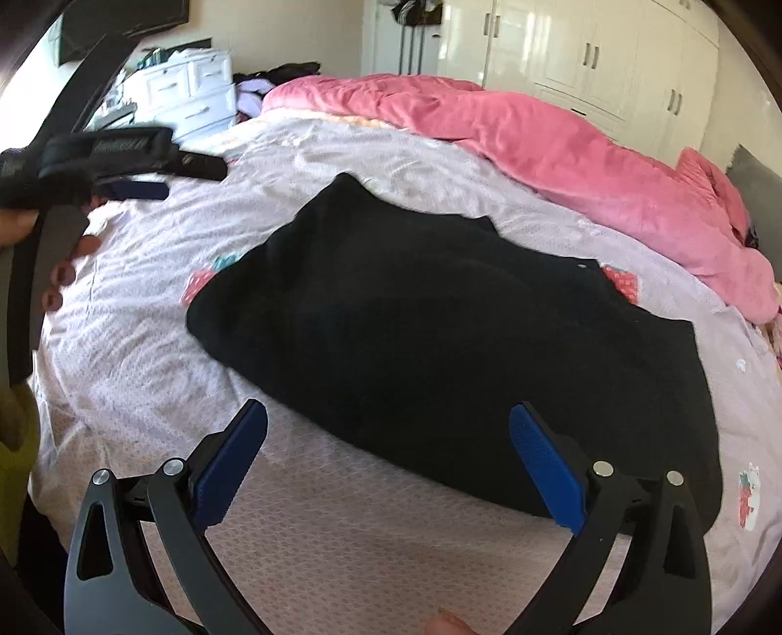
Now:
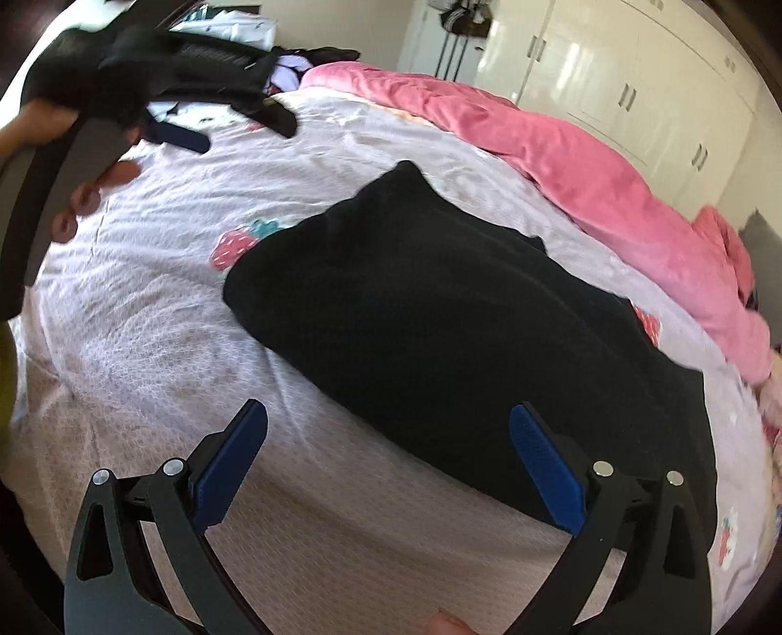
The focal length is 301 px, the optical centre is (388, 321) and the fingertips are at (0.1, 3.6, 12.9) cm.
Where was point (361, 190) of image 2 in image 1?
[300, 211]
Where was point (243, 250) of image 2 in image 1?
[201, 287]
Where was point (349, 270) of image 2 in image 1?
[296, 289]
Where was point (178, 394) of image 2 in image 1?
[162, 412]
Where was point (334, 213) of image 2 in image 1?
[275, 239]
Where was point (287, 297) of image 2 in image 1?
[238, 321]
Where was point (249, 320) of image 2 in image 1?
[208, 346]
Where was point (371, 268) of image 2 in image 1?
[317, 283]
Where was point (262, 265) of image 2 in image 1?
[214, 297]
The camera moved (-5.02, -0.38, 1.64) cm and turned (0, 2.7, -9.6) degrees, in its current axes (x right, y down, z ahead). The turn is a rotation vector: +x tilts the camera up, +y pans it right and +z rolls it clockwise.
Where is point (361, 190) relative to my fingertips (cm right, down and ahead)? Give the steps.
Same point in image 1: (300, 211)
Lens distortion: too large to triangulate
Depth ≈ 22.6 cm
Right of the camera ≈ -2.1 cm
Down from the camera ≈ -10.6 cm
From the fingertips = (right, down, depth) - fingertips = (-2.1, -10.6, 22.6) - (0.1, 3.6, 12.9) = (-2.2, -14.2, 9.7) cm
If I closed now, would that point be between the fingertips? no
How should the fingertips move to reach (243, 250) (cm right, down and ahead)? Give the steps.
Same point in image 1: (201, 287)
Lens distortion: too large to triangulate
Depth ≈ 19.5 cm
Right of the camera ≈ -10.5 cm
Down from the camera ≈ -5.1 cm
From the fingertips = (right, down, depth) - fingertips = (-10.5, -5.1, 19.5) - (0.1, 3.6, 12.9) = (-10.6, -8.7, 6.6) cm
If I closed now, would that point be between the fingertips? no
